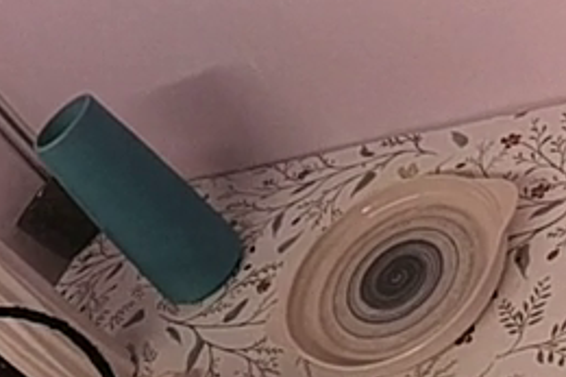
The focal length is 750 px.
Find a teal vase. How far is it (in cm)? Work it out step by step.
Position in the image: (151, 212)
Endpoints: (52, 117), (220, 285)
Size in the image = sqrt((220 - 52)**2 + (285 - 117)**2) = 238 px
Physical size ~ 22.2 cm
Distance = focal length * physical size / size in the image = 750 * 22.2 / 238 = 70.0 cm
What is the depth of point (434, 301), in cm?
52.4
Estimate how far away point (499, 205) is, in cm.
53.9
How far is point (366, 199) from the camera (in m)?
0.64
